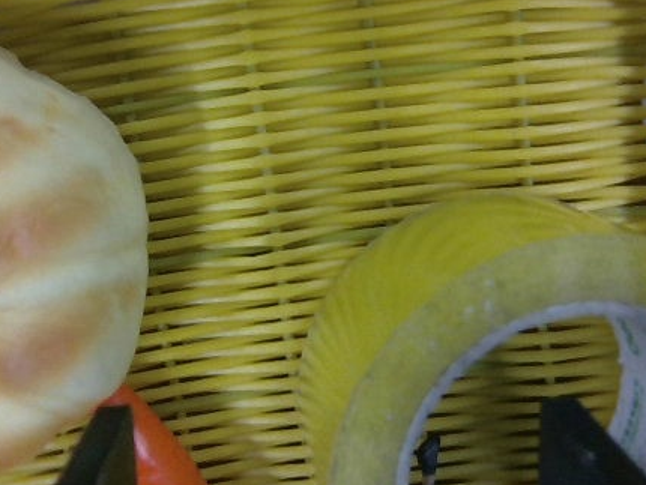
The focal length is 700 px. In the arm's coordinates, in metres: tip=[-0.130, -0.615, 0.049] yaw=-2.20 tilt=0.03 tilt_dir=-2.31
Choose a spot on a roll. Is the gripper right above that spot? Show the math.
Roll: at (479, 269)
Where the gripper would land: (333, 421)
Offset right in the picture ≈ 0.028 m
Offset up in the picture ≈ 0.039 m
Picture right, in the arm's axes = (cos(yaw), sin(yaw)) = (cos(-2.20), sin(-2.20)) = (-0.589, -0.808)
Picture up, in the arm's axes = (-sin(yaw), cos(yaw)) = (0.808, -0.589)
Move = offset right * picture right + offset up * picture up = 0.028 * (-0.589, -0.808) + 0.039 * (0.808, -0.589) = (0.015, -0.046) m
New position = tip + move = (-0.130, -0.615) + (0.015, -0.046) = (-0.115, -0.661) m
Length of the move = sqrt(0.015^2 + (-0.046)^2) = 0.048 m
Lined up (within 0.02 m)? 0.048 >= 0.02, so no
